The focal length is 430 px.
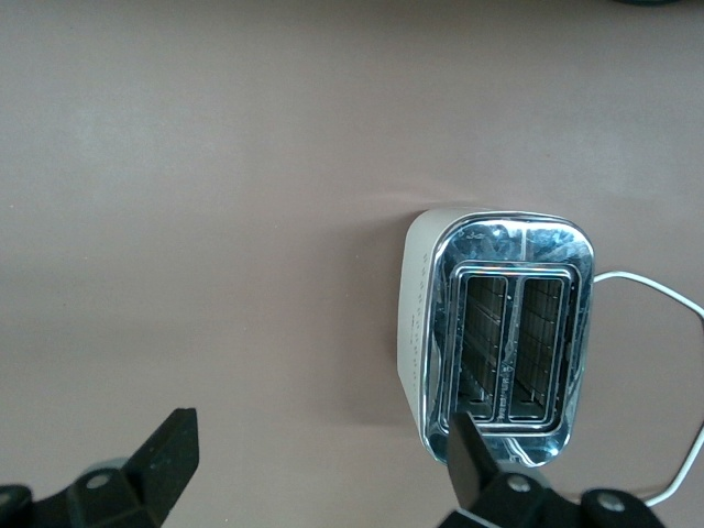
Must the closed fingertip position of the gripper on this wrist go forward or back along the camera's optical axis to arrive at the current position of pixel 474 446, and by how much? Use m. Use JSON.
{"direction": "back", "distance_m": 0.041}

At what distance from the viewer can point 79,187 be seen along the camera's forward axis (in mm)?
520

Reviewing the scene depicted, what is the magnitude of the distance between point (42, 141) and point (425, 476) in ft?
2.187

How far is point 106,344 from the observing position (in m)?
0.553

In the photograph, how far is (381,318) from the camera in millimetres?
566

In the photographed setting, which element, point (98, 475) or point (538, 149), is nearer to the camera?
point (98, 475)

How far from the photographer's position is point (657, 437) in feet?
2.020

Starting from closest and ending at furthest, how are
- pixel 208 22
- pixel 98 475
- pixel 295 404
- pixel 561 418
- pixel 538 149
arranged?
1. pixel 98 475
2. pixel 561 418
3. pixel 208 22
4. pixel 538 149
5. pixel 295 404

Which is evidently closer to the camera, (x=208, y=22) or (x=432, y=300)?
(x=432, y=300)

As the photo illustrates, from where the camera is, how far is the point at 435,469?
1.992 feet

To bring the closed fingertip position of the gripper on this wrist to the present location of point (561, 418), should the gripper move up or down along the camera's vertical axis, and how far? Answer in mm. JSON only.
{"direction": "down", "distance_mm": 87}

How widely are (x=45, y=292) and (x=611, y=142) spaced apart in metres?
0.750

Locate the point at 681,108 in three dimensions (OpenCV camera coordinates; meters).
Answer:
(0.419, -0.202, 0.541)

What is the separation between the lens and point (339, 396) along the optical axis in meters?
0.581

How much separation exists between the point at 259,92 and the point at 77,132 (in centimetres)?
22.4

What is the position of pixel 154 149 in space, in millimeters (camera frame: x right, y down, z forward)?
(-244, -143, 517)

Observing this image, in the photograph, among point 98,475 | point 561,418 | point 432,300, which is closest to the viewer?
point 98,475

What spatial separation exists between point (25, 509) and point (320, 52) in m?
0.517

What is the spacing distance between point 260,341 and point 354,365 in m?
0.130

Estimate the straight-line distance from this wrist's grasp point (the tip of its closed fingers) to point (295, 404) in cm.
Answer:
44.1

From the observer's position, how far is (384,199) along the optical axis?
541 mm

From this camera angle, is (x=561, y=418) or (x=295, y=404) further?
(x=295, y=404)

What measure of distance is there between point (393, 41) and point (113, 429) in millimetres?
622

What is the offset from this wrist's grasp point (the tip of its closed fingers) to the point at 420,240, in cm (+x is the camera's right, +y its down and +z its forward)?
(8.0, -8.7, 28.4)

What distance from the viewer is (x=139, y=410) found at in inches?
22.44

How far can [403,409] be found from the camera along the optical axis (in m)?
0.589

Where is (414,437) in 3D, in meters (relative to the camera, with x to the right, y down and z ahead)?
(0.084, 0.241, 0.597)
